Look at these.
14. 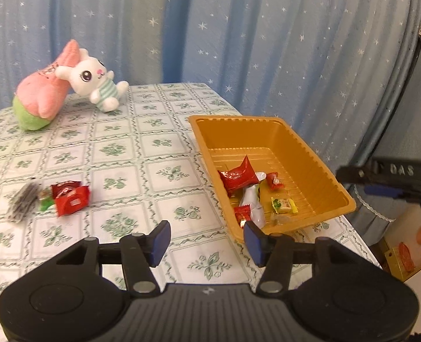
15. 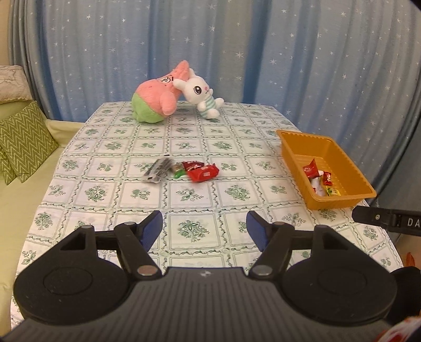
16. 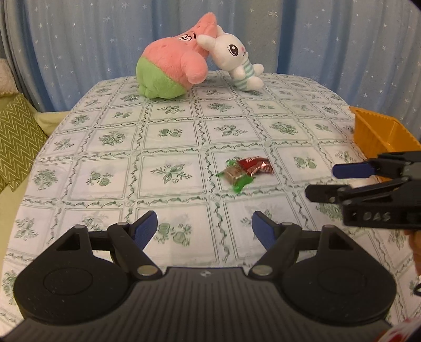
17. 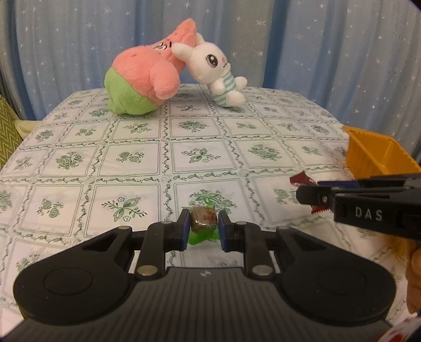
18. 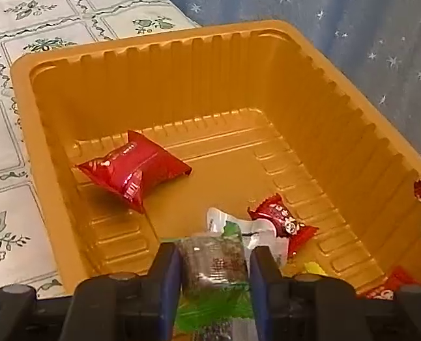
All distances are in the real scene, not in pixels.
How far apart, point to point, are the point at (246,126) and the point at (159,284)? 27.2 cm.
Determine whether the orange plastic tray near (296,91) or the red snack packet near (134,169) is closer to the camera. The red snack packet.
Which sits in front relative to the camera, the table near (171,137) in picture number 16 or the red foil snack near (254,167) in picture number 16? The red foil snack.
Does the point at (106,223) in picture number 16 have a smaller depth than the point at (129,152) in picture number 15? Yes.
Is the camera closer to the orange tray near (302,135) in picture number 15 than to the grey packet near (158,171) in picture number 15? No.
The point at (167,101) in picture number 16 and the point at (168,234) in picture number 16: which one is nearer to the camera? The point at (168,234) in picture number 16.
